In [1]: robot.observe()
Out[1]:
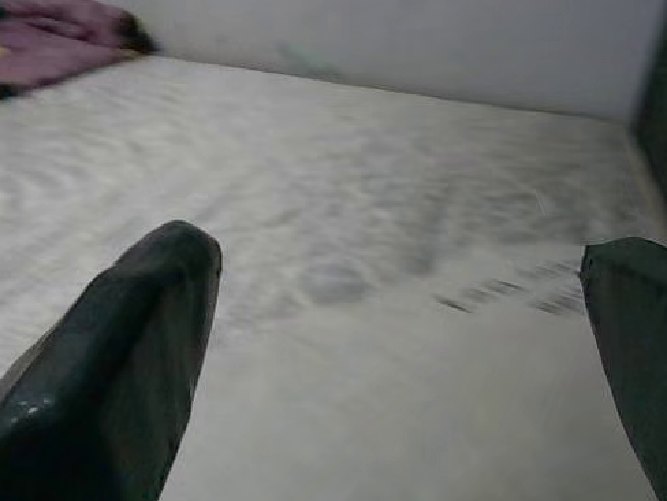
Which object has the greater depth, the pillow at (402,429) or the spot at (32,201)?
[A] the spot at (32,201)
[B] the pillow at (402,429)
A
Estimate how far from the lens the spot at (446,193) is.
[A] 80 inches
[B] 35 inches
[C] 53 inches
B
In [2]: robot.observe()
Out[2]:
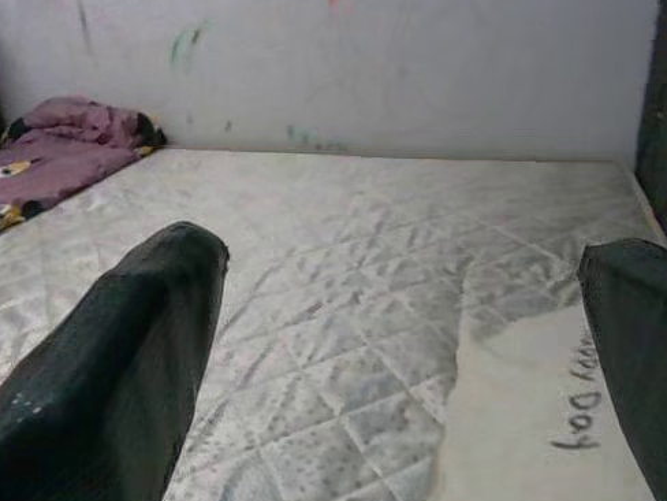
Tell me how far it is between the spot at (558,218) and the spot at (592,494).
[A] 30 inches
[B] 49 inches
A
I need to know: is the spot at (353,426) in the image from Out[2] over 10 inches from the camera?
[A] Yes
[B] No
A
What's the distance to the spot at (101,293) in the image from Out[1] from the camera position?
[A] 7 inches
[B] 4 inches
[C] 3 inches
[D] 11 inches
C
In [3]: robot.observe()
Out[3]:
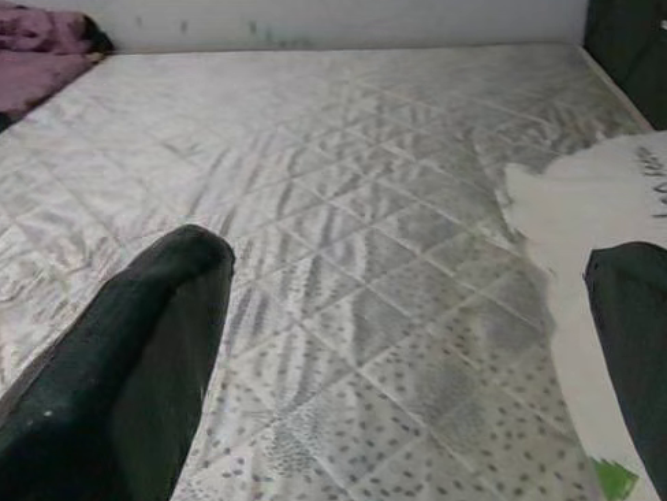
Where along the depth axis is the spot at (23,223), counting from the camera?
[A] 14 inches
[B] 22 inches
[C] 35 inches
C
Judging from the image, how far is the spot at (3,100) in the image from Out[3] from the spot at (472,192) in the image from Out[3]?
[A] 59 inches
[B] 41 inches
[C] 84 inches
B
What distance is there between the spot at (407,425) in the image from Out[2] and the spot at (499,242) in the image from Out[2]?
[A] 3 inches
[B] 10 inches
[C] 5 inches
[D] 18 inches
D
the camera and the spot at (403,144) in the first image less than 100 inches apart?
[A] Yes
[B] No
A
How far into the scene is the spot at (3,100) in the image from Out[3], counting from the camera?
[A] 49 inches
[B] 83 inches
A
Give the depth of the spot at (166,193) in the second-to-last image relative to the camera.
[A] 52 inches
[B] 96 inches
A
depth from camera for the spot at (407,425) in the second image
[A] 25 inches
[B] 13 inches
A
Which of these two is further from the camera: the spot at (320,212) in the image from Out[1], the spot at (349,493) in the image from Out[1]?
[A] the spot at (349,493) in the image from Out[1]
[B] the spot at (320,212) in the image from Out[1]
B
